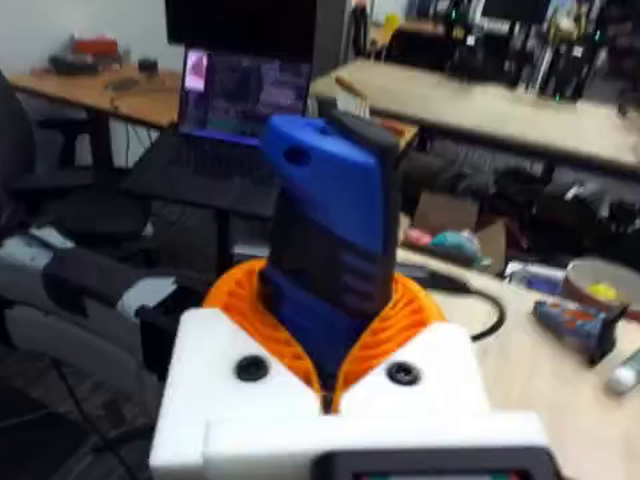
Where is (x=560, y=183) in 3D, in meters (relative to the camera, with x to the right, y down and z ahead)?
(1.273, -0.301, 2.590)

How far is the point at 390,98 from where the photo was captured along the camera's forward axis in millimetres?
2204

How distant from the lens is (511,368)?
2.182ft

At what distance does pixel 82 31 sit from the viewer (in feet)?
6.993

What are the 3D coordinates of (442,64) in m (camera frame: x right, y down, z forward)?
(0.868, -1.251, 3.463)

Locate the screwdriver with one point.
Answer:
(330, 254)

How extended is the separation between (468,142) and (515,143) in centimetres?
17.6

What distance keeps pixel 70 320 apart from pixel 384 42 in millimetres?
3737

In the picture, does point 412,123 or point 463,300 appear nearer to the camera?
point 463,300

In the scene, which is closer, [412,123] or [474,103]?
[412,123]

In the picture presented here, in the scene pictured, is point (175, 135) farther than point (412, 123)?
No

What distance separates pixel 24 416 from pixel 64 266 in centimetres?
141.7

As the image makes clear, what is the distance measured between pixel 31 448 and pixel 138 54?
1853 mm

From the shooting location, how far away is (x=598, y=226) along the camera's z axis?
7.546 ft

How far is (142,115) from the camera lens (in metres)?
1.652

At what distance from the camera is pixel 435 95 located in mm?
2331

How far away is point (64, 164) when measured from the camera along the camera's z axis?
6.306 feet

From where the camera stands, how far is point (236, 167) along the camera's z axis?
3.492 ft
